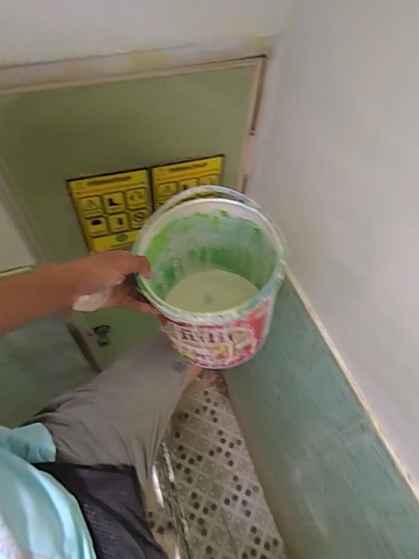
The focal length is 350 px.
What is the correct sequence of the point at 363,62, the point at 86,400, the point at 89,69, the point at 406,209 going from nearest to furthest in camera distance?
the point at 86,400, the point at 406,209, the point at 89,69, the point at 363,62

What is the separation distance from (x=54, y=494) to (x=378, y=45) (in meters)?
0.960

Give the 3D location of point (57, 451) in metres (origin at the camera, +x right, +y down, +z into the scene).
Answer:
(-0.186, 0.211, 0.430)

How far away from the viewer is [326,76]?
84.6 centimetres

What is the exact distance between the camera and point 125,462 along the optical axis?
468 mm

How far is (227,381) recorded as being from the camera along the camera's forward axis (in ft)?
7.779

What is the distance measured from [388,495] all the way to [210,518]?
1.450 meters

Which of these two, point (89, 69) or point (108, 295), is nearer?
point (108, 295)

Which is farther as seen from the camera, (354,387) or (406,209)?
(354,387)

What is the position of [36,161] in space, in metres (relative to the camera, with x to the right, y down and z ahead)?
(-0.406, -0.276, 0.814)

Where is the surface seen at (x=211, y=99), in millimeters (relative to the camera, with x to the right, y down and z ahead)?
(4, -472, 909)

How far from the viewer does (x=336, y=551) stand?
126.5cm

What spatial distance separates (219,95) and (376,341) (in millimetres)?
714

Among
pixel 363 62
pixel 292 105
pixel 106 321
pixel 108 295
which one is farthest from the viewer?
pixel 106 321

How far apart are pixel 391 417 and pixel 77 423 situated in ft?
2.085

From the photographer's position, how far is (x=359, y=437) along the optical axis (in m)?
0.875

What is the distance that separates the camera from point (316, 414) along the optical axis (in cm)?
107.9

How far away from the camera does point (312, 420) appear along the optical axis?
1.121 m

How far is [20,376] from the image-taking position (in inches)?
54.71

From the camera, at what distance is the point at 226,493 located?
2021mm

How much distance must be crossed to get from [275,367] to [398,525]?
56.1 centimetres

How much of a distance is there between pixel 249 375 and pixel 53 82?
75.92 inches
